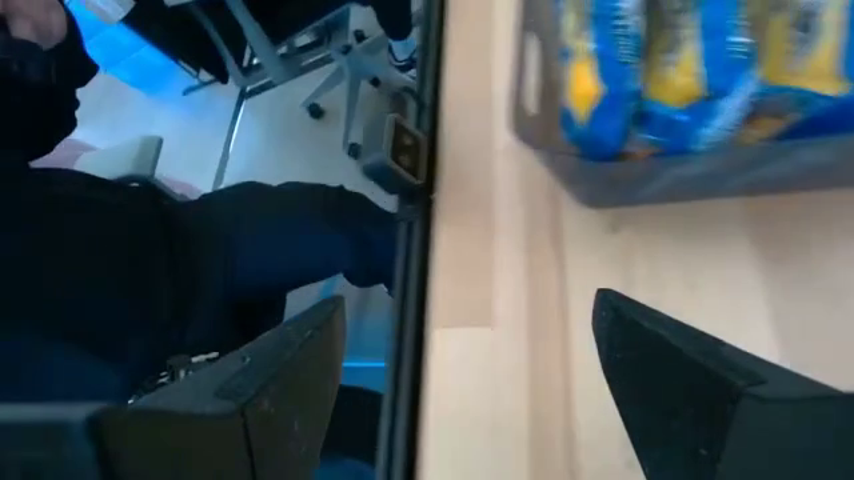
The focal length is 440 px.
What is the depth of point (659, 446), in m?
0.080
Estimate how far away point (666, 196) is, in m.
0.247
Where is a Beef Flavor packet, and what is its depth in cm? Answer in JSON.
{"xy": [603, 24], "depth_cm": 17.7}
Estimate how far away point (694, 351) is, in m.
0.071
